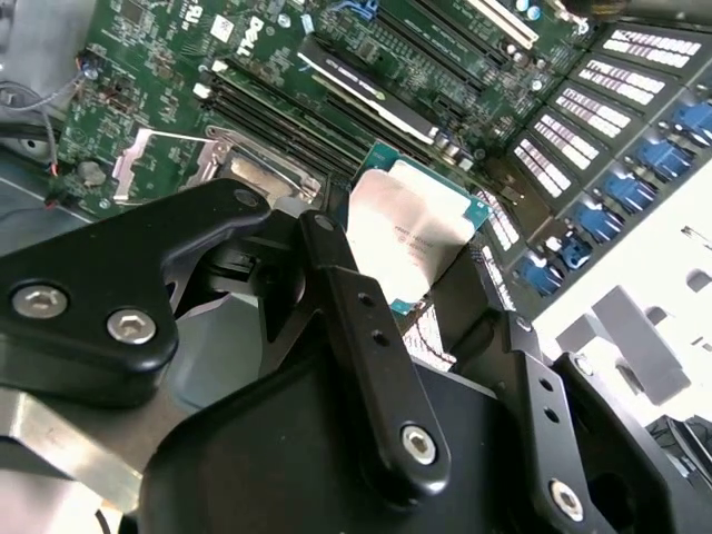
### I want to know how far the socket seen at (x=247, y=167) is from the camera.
Around 33.6 cm

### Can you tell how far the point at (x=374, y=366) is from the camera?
Around 7.4 cm

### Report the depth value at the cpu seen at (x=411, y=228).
Around 14.7 cm

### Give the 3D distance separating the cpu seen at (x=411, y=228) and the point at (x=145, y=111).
Around 26.1 cm

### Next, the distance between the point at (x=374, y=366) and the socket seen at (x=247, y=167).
Around 29.0 cm

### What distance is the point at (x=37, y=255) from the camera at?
Around 6.9 cm

